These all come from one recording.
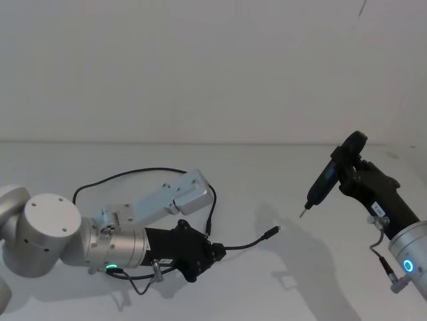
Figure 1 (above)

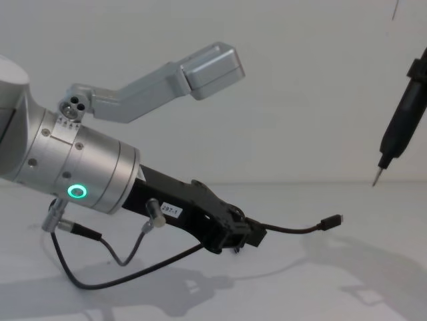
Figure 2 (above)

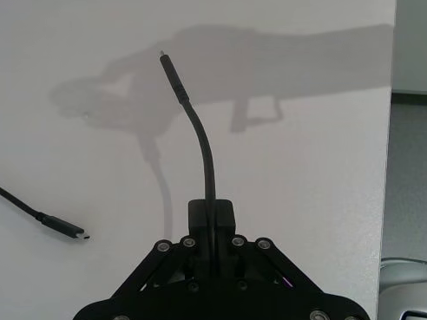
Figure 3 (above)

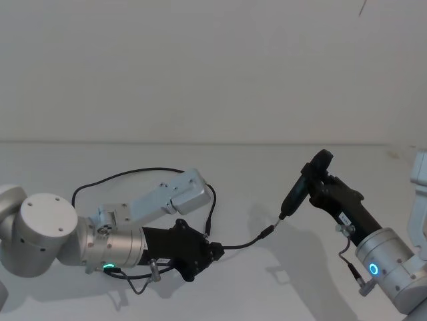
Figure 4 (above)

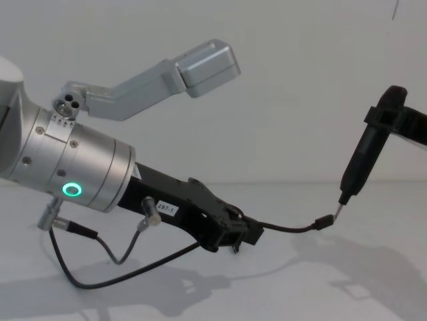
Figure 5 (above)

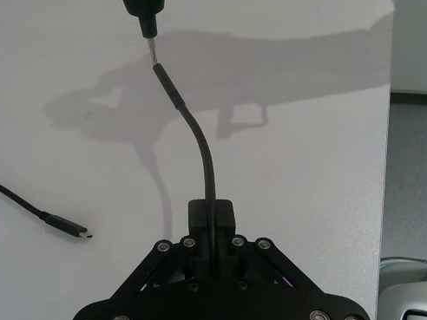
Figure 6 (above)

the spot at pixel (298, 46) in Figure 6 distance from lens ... 31.0 cm
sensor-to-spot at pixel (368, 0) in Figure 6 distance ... 33.4 cm
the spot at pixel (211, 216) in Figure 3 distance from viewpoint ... 16.1 cm
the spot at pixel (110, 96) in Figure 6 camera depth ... 30.0 cm
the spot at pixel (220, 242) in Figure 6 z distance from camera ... 15.3 cm
